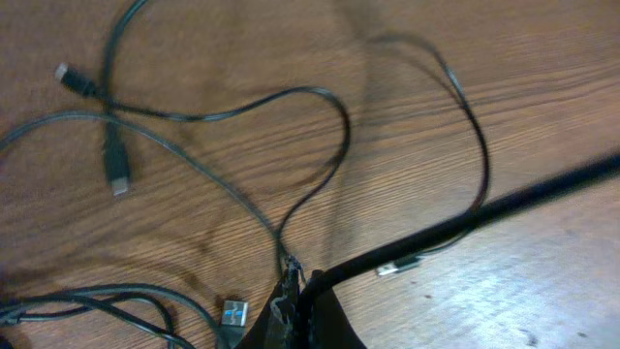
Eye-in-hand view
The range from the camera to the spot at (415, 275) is 0.218m.
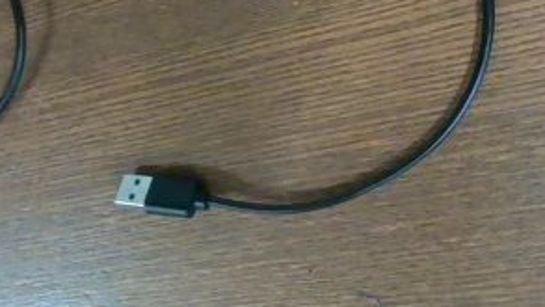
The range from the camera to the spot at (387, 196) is 0.203m.
